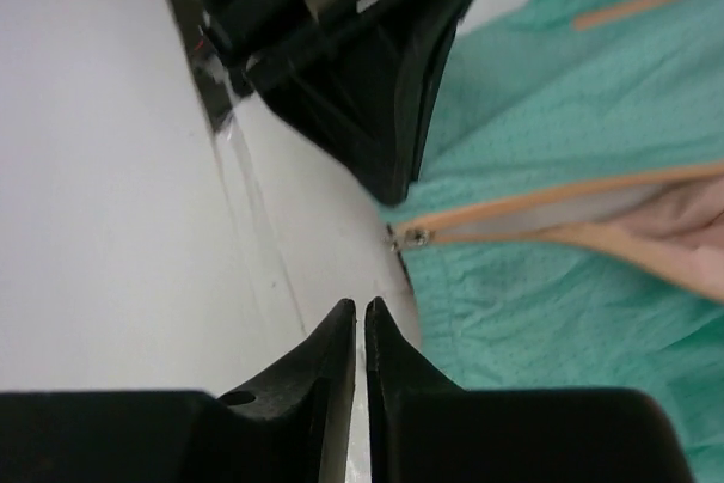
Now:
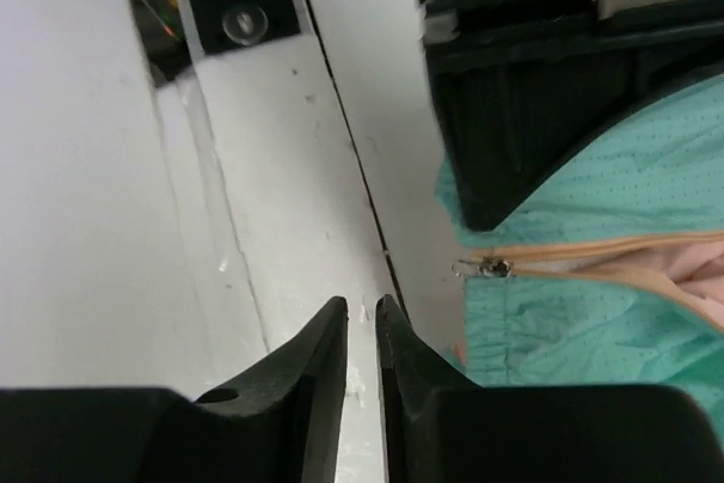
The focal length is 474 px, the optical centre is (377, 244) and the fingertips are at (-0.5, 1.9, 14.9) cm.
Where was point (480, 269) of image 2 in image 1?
[404, 241]
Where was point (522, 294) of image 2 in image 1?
[464, 262]
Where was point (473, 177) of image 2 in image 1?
[360, 161]
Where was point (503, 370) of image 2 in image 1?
[449, 336]
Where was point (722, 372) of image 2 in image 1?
out of view
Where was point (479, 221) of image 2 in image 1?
[385, 198]
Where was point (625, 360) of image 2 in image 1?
[616, 322]
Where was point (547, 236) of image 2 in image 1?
[456, 200]
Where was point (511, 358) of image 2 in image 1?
[453, 324]
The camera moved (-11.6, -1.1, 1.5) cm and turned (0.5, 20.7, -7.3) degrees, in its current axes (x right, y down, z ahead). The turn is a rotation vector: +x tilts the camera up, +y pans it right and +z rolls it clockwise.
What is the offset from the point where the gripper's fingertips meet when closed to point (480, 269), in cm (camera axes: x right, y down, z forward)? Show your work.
Match in image 1: (404, 241)
Lens distortion: small
With the camera's turn undone = (404, 241) rotated by (-0.5, -20.7, 7.3) degrees = (228, 237)
Parallax in x = 228 − 480 = -252 px
Pixels from centre = 228 − 377 = -149 px
Depth = (focal length × move right − pixels from centre × move ahead) / parallax = (474 × (-11.6) − (-149) × 1.5) / (-252) = (-5498.4 − (-223.5)) / (-252) = -5274.9 / (-252) = 20.9 cm
Right of the camera = (x − centre x) × depth / focal length = (480 − 377) × 20.9 / 474 = 4.5 cm
Down from the camera = (y − centre y) × depth / focal length = (269 − 244) × 20.9 / 474 = 1.1 cm
Offset = (right, down, depth) − fingertips = (4.5, 1.1, 20.9) − (-0.5, 1.9, 14.9) = (5.0, -0.8, 6.0) cm
Is that point where the fingertips would close? no
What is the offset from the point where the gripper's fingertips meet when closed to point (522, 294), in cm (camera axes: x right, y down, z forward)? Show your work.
Match in image 1: (464, 262)
Lens distortion: small
With the camera's turn undone = (464, 262) rotated by (-0.5, -20.7, 7.3) degrees = (288, 266)
Parallax in x = 288 − 522 = -234 px
Pixels from centre = 288 − 377 = -89 px
Depth = (focal length × move right − pixels from centre × move ahead) / parallax = (474 × (-11.6) − (-89) × 1.5) / (-234) = (-5498.4 − (-133.5)) / (-234) = -5364.9 / (-234) = 22.9 cm
Right of the camera = (x − centre x) × depth / focal length = (522 − 377) × 22.9 / 474 = 7.0 cm
Down from the camera = (y − centre y) × depth / focal length = (294 − 244) × 22.9 / 474 = 2.4 cm
Offset = (right, down, depth) − fingertips = (7.0, 2.4, 22.9) − (-0.5, 1.9, 14.9) = (7.5, 0.5, 8.0) cm
Is that point where the fingertips would close? no
